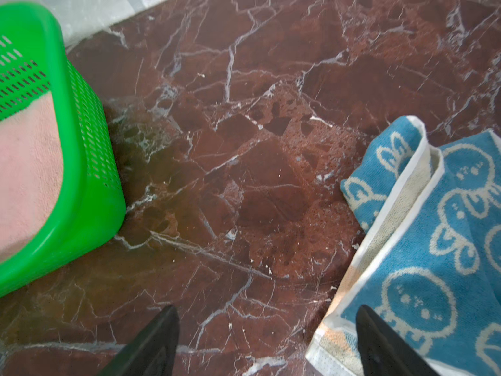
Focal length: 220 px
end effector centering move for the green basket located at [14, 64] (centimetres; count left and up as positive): +28.5, +10.0
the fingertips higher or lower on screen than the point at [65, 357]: higher
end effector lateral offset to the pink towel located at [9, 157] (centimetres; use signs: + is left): +28.2
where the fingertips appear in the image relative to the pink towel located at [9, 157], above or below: below
